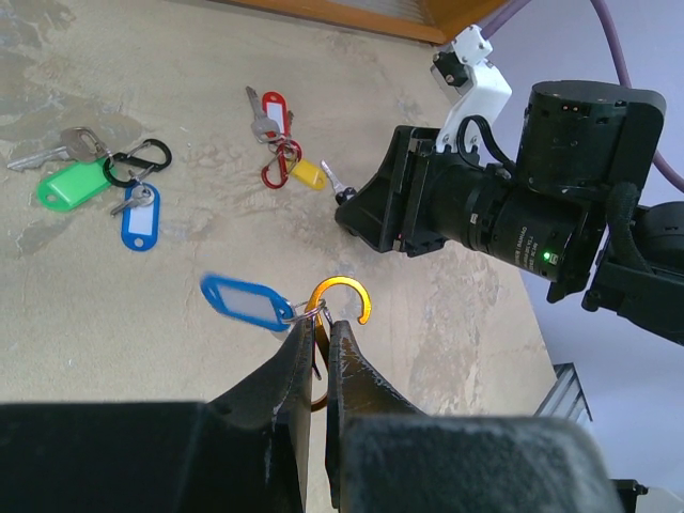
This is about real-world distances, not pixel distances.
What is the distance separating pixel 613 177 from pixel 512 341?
0.393 meters

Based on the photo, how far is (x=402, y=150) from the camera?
1.001ft

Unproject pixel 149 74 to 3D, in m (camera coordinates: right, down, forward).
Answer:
(-0.148, -0.139, 0.307)

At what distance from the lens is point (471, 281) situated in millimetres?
541

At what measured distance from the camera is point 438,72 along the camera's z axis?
11.60 inches

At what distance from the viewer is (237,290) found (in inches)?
12.43

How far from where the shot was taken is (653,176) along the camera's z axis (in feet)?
1.706

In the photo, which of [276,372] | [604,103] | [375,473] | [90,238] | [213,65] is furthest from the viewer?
[213,65]

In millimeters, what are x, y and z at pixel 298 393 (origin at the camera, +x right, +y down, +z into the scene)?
(-10, 26, 82)

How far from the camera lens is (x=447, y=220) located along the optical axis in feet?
0.994

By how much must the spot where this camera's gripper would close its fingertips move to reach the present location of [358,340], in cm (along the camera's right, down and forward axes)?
(1.8, 5.0, 23.8)

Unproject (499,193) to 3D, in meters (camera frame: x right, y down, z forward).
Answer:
(0.100, -0.043, 0.272)

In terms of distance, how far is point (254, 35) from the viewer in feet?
1.266

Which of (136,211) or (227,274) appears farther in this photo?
(227,274)

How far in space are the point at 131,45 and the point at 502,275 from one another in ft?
1.701

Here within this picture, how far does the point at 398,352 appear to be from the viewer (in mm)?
418

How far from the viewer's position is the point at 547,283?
646 millimetres

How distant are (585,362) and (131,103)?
70.1 centimetres

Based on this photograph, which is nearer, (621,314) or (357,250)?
(621,314)

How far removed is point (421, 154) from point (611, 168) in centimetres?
11.8

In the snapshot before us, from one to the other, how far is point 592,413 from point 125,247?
720mm

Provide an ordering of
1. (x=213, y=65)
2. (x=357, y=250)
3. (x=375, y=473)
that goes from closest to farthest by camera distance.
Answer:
(x=375, y=473) → (x=213, y=65) → (x=357, y=250)

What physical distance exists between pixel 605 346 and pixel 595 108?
541 mm

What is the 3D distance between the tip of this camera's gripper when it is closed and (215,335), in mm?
174

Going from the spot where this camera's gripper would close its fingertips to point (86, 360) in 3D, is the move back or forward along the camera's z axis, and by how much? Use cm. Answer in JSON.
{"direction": "forward", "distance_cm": 9.3}

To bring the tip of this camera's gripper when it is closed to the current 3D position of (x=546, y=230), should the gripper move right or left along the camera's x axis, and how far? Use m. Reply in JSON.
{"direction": "right", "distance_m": 0.129}

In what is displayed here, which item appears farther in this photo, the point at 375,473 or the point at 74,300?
the point at 74,300
